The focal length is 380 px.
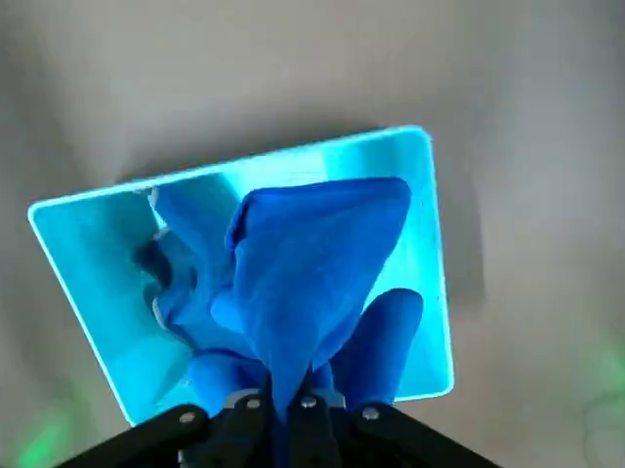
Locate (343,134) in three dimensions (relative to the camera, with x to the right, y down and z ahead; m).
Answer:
(0.028, -0.098, 0.365)

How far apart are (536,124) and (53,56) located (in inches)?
18.12

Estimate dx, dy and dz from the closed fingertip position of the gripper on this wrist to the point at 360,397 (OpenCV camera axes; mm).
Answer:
(29, 15, 7)

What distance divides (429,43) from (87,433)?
64.0 centimetres

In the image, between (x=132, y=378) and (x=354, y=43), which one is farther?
(x=132, y=378)

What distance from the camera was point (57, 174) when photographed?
39.4 centimetres

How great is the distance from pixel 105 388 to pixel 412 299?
0.467 meters

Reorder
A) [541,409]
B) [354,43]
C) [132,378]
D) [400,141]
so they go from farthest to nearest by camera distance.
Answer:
[541,409]
[132,378]
[354,43]
[400,141]

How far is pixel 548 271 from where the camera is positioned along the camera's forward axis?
0.403 metres

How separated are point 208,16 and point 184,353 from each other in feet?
1.146

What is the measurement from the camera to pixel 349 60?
0.343m

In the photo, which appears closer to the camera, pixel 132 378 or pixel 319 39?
pixel 319 39

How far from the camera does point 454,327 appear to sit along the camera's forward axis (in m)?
0.432

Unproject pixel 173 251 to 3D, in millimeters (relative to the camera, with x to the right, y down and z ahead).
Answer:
(-148, 16, 397)

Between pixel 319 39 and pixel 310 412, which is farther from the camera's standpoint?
pixel 319 39

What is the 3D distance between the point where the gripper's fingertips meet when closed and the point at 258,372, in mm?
23

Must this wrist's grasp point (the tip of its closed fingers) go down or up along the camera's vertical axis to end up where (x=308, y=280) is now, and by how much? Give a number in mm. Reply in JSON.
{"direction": "up", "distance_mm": 36}

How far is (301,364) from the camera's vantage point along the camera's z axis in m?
0.131

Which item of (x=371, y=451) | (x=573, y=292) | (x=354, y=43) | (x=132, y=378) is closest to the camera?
(x=371, y=451)

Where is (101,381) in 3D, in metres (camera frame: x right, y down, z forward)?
(-0.276, 0.190, 0.487)

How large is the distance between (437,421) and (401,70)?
0.420 meters

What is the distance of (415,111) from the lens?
1.163 feet

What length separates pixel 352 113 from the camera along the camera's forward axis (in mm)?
358

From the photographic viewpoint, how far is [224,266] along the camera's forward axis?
36.1 cm

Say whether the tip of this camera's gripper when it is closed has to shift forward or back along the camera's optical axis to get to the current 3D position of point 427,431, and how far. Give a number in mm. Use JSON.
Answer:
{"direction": "back", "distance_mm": 62}

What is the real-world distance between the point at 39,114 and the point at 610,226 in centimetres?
58.7

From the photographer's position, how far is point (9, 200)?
406 millimetres
